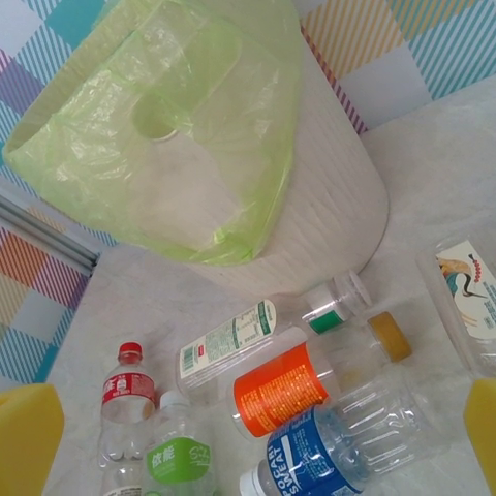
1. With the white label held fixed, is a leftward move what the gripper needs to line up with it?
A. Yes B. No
B
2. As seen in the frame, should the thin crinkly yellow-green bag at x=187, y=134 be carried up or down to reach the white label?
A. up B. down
B
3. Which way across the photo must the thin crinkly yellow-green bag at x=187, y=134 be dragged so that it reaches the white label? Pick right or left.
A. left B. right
B
